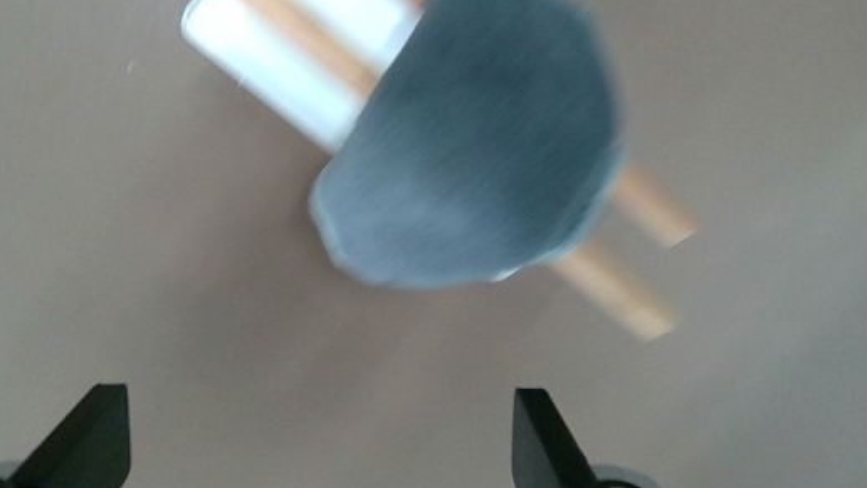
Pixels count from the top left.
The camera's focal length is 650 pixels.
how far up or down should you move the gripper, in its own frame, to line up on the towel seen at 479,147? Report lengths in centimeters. 6.1 cm up
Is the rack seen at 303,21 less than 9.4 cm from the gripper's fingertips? No
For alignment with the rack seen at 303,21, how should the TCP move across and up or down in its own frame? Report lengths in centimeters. 1.7 cm left, 10.9 cm up
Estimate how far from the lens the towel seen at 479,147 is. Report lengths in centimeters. 20.4 cm
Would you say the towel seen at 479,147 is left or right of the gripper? Right
